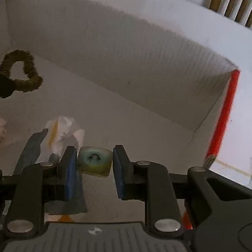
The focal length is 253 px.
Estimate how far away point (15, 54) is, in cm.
24.2
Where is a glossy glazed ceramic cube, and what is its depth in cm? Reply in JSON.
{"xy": [95, 161], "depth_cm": 12.6}
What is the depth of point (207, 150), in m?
0.151
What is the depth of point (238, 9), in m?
0.873
